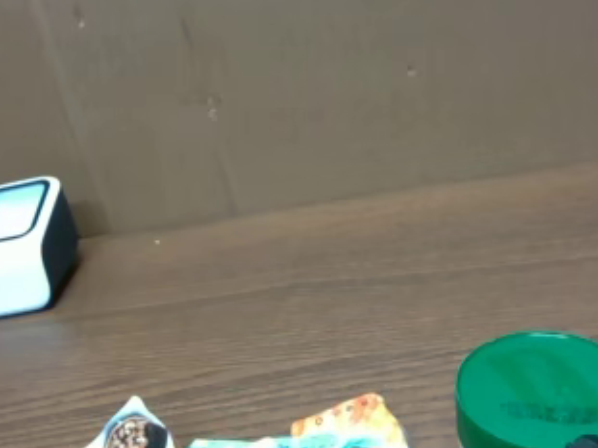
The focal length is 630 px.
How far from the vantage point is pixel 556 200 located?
1.778 feet

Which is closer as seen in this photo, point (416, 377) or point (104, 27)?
point (416, 377)

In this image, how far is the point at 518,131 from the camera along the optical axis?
0.596m

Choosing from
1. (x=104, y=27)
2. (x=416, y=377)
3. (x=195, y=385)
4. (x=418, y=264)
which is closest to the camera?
(x=416, y=377)

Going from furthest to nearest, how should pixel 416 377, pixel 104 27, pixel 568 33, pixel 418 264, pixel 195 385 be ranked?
pixel 104 27 > pixel 568 33 > pixel 418 264 > pixel 195 385 > pixel 416 377

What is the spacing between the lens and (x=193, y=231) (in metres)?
0.640

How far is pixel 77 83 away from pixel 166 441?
0.427 metres

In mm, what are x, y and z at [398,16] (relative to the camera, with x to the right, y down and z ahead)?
(88, -184, 561)

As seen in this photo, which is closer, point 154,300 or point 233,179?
point 154,300

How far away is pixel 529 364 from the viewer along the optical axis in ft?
0.810

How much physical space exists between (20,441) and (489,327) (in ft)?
1.027

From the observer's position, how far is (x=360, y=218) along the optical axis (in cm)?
58.9

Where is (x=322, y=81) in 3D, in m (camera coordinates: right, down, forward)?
(0.021, -0.134, 0.594)

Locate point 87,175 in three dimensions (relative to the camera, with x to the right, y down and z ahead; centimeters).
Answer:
(-23.0, -5.2, 66.7)

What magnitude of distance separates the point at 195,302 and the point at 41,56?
30.7 centimetres

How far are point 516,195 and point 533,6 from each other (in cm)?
16.2

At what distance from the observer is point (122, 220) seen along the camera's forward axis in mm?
687

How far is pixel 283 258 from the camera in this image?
21.58 inches

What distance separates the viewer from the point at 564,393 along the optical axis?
22.9cm

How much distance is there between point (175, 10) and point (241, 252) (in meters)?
0.234

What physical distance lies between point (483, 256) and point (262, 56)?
27.3 centimetres

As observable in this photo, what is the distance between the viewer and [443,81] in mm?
582

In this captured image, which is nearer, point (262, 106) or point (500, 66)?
point (500, 66)
